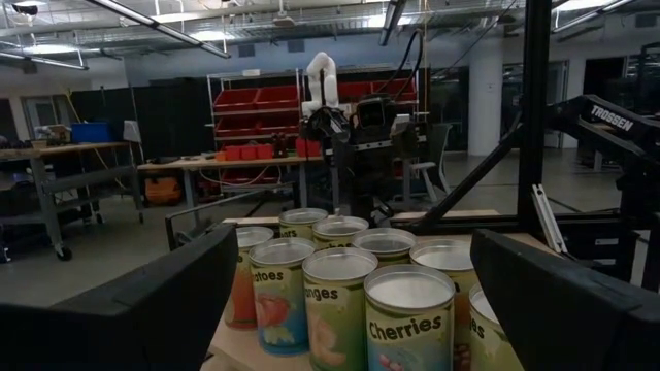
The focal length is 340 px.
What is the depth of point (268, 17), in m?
4.703
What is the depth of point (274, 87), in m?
3.579
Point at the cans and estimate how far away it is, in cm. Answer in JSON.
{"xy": [406, 308], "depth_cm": 22.2}
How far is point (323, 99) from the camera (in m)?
2.488
